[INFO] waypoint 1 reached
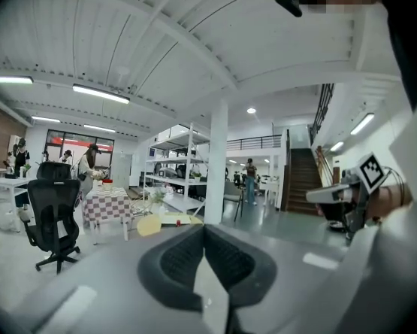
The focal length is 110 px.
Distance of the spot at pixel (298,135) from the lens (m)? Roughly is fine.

6.1 m

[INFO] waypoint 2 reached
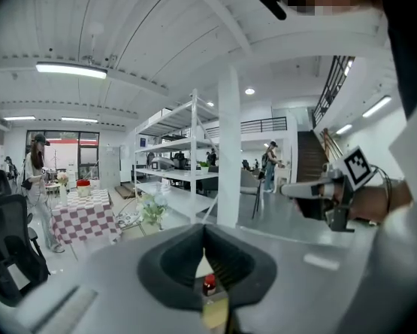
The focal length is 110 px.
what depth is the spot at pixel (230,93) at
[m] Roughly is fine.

1.4 m

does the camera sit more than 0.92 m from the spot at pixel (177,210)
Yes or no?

yes

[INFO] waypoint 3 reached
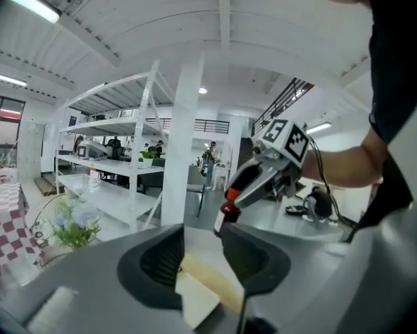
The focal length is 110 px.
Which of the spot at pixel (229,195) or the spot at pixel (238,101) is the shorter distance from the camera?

the spot at pixel (229,195)

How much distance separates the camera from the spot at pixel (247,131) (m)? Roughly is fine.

7.5 m

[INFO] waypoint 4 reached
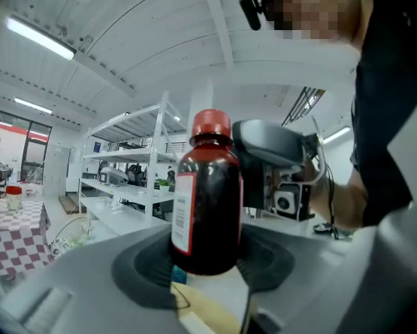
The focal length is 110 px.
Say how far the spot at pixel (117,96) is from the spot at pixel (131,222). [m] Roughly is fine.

2.7 m

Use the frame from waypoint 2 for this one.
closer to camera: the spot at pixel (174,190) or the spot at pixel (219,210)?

the spot at pixel (219,210)

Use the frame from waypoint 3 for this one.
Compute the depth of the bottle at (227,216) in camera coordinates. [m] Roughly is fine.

0.2 m

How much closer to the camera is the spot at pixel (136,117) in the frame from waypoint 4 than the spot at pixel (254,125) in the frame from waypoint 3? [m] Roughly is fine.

5.3 m

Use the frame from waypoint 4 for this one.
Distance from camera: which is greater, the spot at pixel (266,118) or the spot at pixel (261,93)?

the spot at pixel (266,118)

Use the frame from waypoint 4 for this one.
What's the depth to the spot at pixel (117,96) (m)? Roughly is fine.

1.9 m

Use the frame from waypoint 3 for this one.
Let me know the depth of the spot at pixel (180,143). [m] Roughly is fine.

1.2 m

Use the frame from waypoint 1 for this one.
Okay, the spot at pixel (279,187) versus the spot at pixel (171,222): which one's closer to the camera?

the spot at pixel (171,222)

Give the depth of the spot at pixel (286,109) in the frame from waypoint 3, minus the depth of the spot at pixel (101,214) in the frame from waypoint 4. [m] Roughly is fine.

1.7 m

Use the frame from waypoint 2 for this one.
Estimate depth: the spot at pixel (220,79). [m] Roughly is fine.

1.4 m

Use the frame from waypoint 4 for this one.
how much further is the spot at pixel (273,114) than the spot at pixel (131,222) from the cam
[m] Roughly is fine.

5.0 m

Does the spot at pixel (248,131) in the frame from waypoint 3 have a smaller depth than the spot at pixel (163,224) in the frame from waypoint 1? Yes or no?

no

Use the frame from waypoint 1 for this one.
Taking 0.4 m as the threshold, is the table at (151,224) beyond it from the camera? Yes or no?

yes

